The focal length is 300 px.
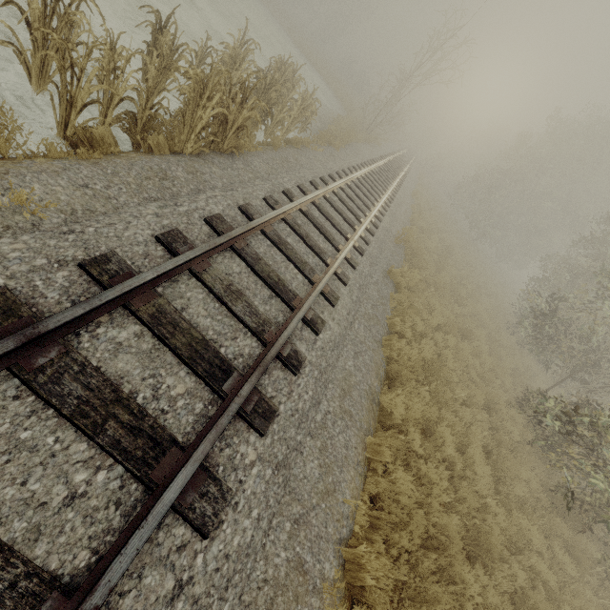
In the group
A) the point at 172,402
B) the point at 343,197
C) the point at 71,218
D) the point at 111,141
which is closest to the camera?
the point at 172,402

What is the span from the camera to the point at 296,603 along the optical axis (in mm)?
2705

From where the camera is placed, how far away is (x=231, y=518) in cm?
260

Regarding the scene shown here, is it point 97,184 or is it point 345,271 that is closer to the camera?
point 97,184

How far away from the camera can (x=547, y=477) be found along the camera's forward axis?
9.09m

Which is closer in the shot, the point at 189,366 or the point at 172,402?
the point at 172,402

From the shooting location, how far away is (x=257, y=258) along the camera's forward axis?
4867 mm

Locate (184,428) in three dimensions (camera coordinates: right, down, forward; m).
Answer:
(-1.09, 1.12, 2.76)

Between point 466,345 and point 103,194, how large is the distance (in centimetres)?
1130

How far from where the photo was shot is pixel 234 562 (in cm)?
248

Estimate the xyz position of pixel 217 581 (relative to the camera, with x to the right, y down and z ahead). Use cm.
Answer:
(-66, 211, 232)

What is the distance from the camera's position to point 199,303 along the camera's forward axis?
3670 millimetres

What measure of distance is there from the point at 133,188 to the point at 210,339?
251 cm

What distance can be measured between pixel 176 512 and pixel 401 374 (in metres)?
5.22

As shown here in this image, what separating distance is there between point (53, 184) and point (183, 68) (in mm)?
3013

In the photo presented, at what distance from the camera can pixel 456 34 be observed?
19.7 metres

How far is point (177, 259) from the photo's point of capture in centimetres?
351

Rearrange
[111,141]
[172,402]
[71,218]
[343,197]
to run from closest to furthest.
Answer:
[172,402] → [71,218] → [111,141] → [343,197]

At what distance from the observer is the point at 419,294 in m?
11.1

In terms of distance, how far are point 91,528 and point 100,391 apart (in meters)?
0.92

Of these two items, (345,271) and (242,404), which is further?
(345,271)

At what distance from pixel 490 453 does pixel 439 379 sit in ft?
7.69

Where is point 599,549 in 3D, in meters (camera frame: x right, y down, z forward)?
(8.16, 6.78, 8.46)
